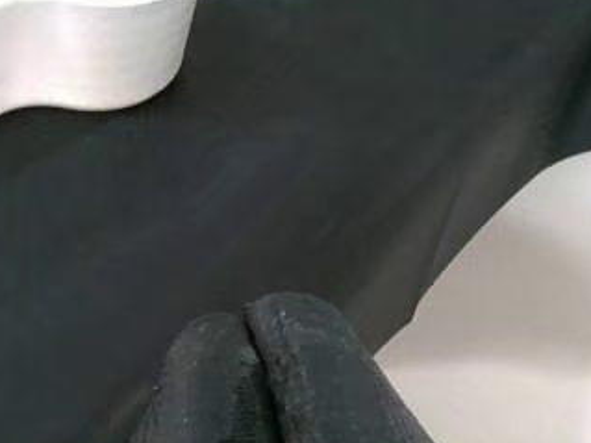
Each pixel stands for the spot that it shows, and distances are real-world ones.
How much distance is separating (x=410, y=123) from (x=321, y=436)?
0.815 ft

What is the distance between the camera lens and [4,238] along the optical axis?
0.714ft

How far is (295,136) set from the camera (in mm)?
279

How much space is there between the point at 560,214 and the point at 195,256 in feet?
1.184

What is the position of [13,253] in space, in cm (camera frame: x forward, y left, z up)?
(21.6, 8.4, -0.9)

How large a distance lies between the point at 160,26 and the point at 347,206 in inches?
3.43

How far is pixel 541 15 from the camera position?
1.251ft

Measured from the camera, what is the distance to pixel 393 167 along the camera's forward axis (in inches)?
11.29

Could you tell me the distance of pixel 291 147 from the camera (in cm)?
27.5

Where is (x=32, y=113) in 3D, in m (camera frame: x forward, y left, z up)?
(0.252, 0.090, 0.037)

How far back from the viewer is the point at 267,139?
0.274 meters

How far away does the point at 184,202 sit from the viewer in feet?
0.808

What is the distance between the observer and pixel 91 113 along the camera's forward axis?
0.848 feet

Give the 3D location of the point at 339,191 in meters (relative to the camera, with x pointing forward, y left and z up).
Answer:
(0.268, -0.015, 0.010)

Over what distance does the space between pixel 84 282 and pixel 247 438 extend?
160 mm

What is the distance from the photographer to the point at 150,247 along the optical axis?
23.1 centimetres
